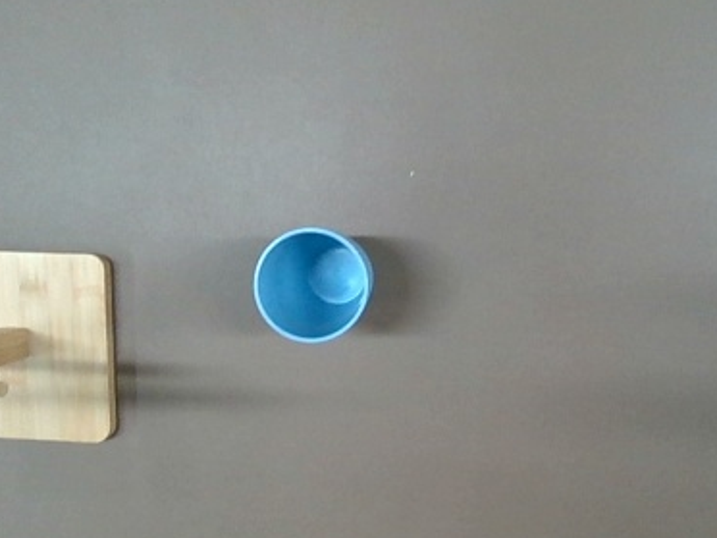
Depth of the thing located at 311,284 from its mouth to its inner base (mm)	92
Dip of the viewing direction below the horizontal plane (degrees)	81
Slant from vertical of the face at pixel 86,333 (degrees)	89
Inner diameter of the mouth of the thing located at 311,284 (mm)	74
